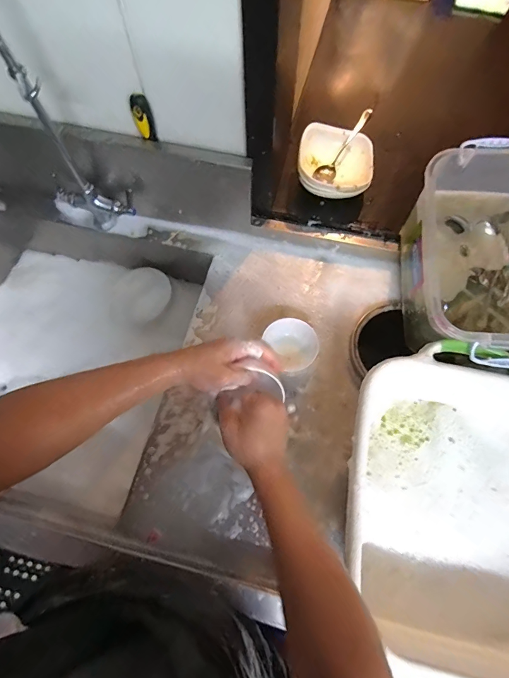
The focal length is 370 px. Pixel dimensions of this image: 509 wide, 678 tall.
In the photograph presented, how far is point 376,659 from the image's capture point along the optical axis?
0.322 meters

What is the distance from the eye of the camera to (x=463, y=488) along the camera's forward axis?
57.2cm

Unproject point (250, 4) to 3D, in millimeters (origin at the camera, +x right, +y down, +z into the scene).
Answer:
(-5, -424, 463)

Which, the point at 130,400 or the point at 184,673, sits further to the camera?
the point at 130,400

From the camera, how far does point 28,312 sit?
0.947 metres

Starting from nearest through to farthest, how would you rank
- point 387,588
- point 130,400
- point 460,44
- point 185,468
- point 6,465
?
1. point 6,465
2. point 130,400
3. point 387,588
4. point 185,468
5. point 460,44

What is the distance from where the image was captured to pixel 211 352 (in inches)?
19.16

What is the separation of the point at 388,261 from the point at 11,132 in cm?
86.0

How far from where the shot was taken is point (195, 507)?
607 mm

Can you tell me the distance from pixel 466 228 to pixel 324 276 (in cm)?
27.4

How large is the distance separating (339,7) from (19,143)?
3.517ft

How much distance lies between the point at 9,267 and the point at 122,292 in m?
0.335

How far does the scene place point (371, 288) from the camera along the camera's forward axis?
2.545 feet

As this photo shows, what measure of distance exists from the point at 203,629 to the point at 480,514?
0.440 m

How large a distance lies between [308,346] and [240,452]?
1.002 feet

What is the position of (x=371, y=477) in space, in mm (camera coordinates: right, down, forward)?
(186, 221, 583)

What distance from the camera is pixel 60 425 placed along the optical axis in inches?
16.27

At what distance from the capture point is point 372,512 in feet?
1.847

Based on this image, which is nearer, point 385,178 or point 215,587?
point 215,587

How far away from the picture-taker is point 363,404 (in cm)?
52.4

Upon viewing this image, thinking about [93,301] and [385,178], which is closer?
[385,178]

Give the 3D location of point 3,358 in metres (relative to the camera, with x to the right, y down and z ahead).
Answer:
(-0.610, 0.047, 0.890)

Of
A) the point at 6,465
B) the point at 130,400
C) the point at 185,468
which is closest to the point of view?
the point at 6,465
